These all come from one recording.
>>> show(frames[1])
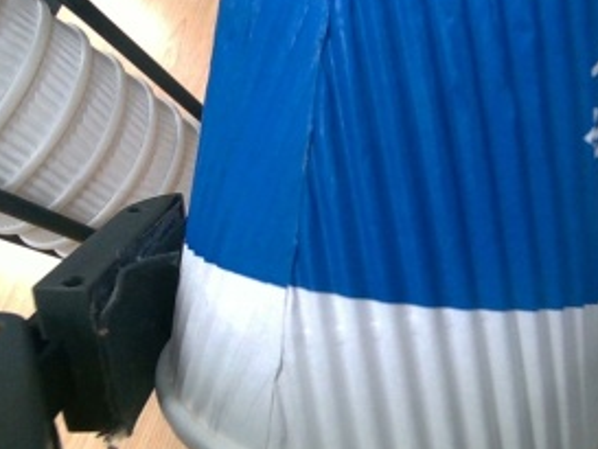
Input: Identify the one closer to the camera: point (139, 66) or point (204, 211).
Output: Point (204, 211) sits closer.
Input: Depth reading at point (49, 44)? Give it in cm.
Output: Estimated at 15.6 centimetres.
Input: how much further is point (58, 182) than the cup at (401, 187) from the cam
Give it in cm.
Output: It's 11.6 centimetres farther away.
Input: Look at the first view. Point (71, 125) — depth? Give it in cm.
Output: Around 15.9 centimetres.
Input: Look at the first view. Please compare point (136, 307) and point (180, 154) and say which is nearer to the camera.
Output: I'd say point (136, 307).
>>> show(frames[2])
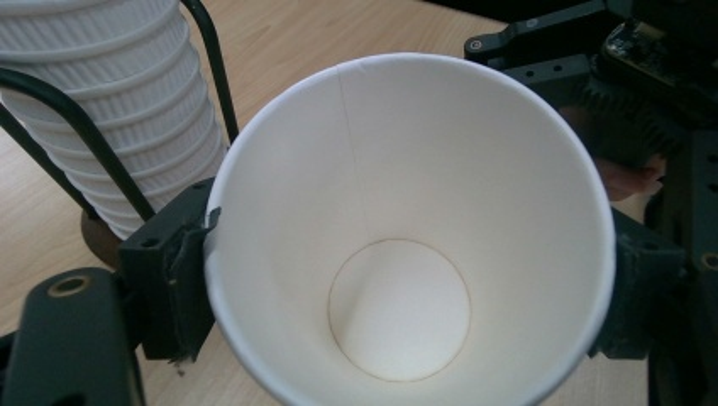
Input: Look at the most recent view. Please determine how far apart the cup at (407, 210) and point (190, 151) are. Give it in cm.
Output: My estimate is 11.4 centimetres.
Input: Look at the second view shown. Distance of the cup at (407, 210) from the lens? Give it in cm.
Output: Its depth is about 12.2 centimetres.
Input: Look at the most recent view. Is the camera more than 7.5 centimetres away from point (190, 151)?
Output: Yes
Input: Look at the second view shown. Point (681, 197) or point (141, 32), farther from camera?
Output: Point (141, 32) lies farther out.
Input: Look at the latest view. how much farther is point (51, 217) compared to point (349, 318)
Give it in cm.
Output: That's about 11.4 centimetres.
